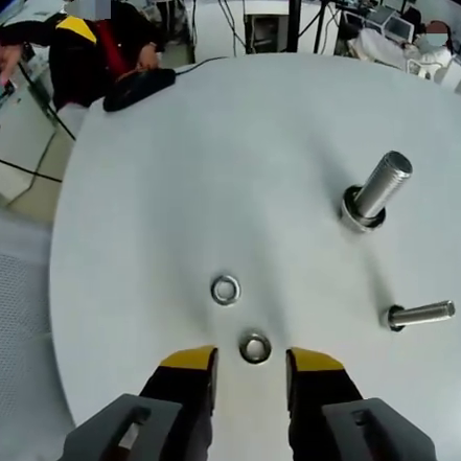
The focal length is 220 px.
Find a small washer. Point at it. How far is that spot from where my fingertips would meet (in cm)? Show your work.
Where the fingertips would meet: pixel (248, 355), depth ≈ 12.5 cm
Small washer: pixel (226, 290), depth ≈ 14.0 cm
Forward = object depth - fingertip depth = 14.0 - 12.5 = 1.5 cm
Right of the fingertips ≈ -1.4 cm
Down from the fingertips ≈ -3.9 cm
Straight-line distance = √(forward² + right² + down²) = √(1.5² + (-1.4)² + (-3.9)²) = 4.4 cm
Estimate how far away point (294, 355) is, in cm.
9.3
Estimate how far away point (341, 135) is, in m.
0.18
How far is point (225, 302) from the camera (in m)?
0.14
